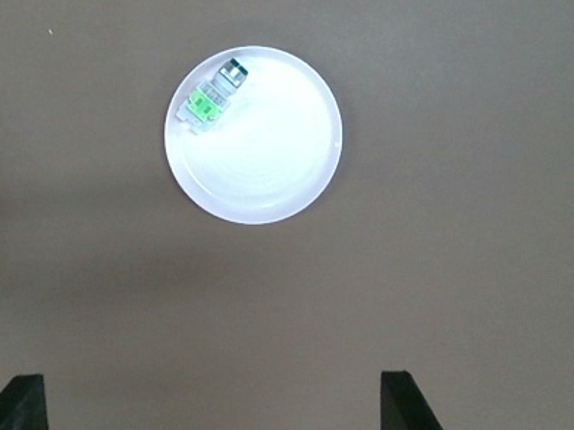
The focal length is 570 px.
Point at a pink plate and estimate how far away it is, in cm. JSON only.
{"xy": [272, 166], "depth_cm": 60.4}
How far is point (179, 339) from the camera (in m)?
0.637
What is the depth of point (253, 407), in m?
0.645
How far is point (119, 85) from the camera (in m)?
0.602
